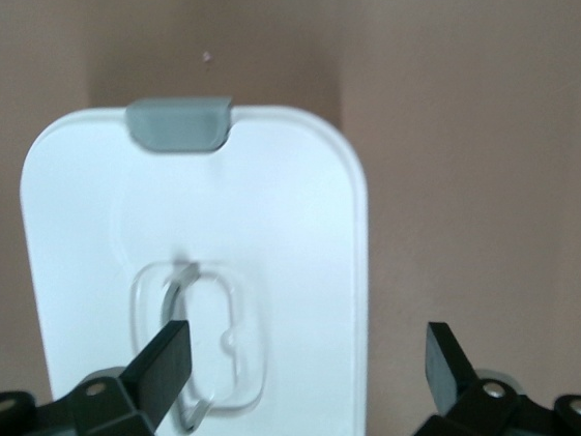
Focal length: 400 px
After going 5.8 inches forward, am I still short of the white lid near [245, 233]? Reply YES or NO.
NO.
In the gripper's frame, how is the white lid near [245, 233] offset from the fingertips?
Left: 1.9 inches; up: 1.0 inches; forward: 4.2 inches.
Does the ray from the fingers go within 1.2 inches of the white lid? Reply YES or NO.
NO.
